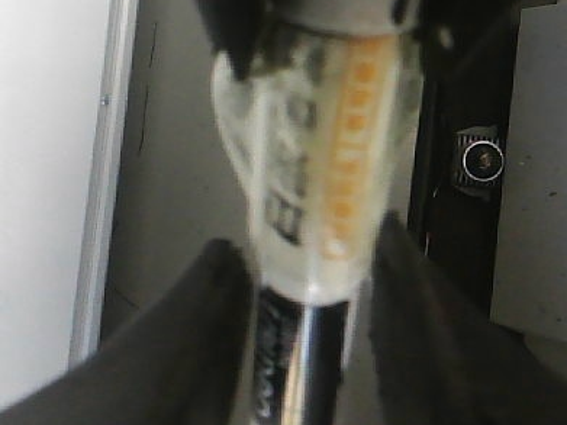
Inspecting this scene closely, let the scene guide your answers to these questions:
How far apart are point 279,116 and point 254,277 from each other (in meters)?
0.04

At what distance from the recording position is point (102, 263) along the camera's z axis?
398mm

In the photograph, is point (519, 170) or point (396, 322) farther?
point (519, 170)

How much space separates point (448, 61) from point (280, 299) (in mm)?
43

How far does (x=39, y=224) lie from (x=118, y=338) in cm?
28.7

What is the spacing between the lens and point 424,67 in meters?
0.08

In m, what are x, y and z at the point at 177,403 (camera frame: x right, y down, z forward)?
(-0.011, 0.020, 0.077)

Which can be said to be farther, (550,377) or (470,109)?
(470,109)

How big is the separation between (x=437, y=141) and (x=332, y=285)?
88.9 centimetres

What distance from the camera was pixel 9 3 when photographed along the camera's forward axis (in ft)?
1.08

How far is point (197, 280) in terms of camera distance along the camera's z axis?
10.9 centimetres

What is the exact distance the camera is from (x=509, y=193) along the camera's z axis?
0.81m

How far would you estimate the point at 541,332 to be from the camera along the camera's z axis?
72.6 cm

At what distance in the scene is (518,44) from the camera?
825mm

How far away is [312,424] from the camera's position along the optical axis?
11.5cm

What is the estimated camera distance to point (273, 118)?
8.8 cm

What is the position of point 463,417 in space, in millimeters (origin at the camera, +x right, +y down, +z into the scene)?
(19, 21, 76)

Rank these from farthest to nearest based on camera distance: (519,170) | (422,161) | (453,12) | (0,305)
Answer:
(422,161)
(519,170)
(0,305)
(453,12)

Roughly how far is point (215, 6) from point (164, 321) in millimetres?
44

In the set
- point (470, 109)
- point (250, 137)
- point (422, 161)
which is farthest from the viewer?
point (422, 161)

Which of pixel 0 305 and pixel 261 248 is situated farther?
pixel 0 305

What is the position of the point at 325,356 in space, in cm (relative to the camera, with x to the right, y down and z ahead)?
(0.6, 2.1, 10.8)
